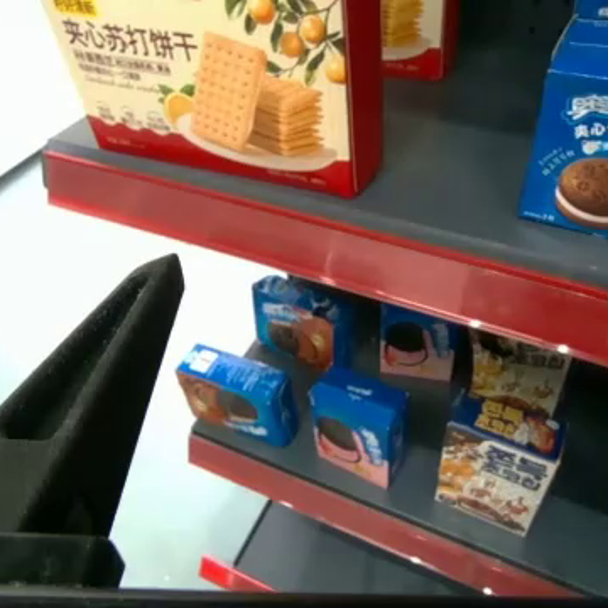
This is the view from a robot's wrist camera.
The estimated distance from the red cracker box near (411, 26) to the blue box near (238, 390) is 41.9 centimeters.
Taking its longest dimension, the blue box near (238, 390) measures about 15.2 centimeters.
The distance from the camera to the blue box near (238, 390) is 64.3 centimeters.
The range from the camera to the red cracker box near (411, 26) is 43.6 centimeters.
